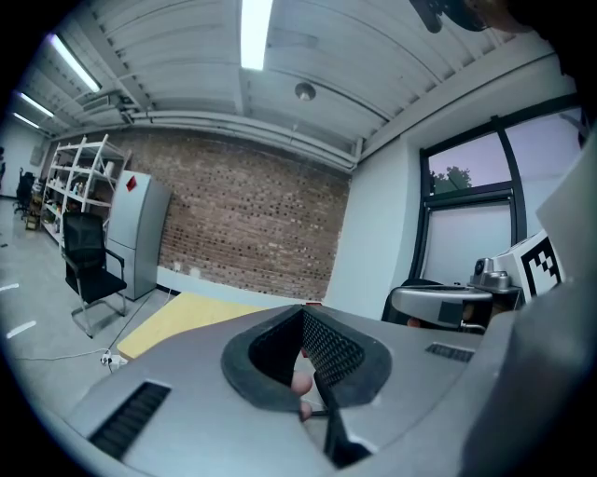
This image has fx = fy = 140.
Input: Verify: point (x=242, y=130) has smaller depth from the camera than the table seen at (x=182, y=319).
A. No B. Yes
Output: A
Input: For this image, determine the depth of point (x=280, y=224).
A. 6.16 meters B. 1.93 meters C. 3.45 meters D. 1.08 meters
Output: B
Input: In this picture, how far from the camera is point (x=171, y=221)?
A. 2.56 meters B. 1.54 meters C. 0.92 meters
Output: B
Input: If I'm looking through this camera, how far away is point (x=179, y=200)?
A. 0.86 meters B. 1.56 meters
Output: B
Input: Would point (x=260, y=190) be more than 3 meters from the camera in this shot?
A. No B. Yes
Output: A
Input: Point (x=344, y=183) — depth?
A. 2.17 meters B. 4.19 meters C. 8.11 meters D. 1.12 meters
Output: A
